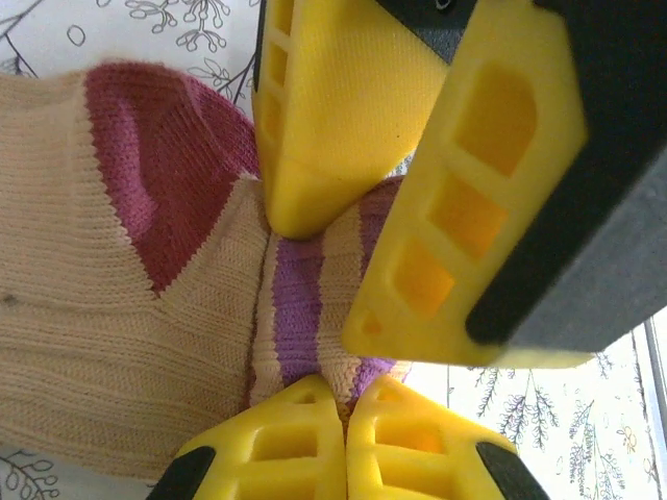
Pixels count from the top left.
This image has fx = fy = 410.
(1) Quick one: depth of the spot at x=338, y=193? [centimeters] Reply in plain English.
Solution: The spot at x=338, y=193 sits 10.4 centimeters from the camera.
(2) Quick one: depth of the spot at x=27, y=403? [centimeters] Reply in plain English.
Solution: The spot at x=27, y=403 sits 8.2 centimeters from the camera.
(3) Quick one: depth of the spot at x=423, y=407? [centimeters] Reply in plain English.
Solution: The spot at x=423, y=407 sits 7.5 centimeters from the camera.
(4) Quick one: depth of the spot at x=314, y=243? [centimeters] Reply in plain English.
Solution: The spot at x=314, y=243 sits 10.4 centimeters from the camera.
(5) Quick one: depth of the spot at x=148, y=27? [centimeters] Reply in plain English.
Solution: The spot at x=148, y=27 sits 12.4 centimeters from the camera.
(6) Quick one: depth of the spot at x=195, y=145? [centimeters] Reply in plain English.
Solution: The spot at x=195, y=145 sits 10.1 centimeters from the camera.
